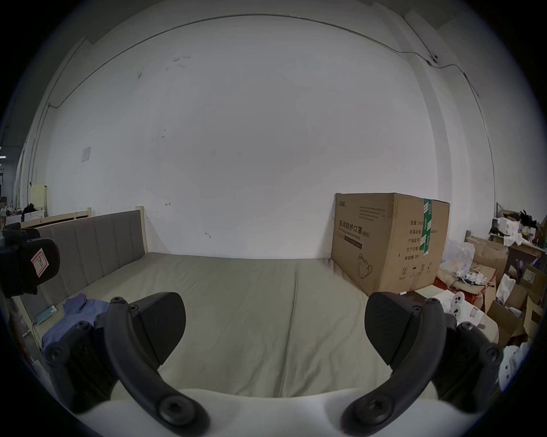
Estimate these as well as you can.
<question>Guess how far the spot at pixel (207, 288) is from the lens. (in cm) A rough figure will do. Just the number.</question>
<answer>70</answer>
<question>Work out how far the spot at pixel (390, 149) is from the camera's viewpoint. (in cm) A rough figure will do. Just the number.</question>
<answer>110</answer>
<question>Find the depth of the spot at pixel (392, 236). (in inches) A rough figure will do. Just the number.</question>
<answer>22</answer>
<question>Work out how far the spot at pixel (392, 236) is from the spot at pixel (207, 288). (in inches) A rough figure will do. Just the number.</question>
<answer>34</answer>
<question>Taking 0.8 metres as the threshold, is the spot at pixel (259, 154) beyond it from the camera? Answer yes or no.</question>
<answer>yes</answer>
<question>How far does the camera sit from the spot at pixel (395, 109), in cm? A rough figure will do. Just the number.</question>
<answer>104</answer>
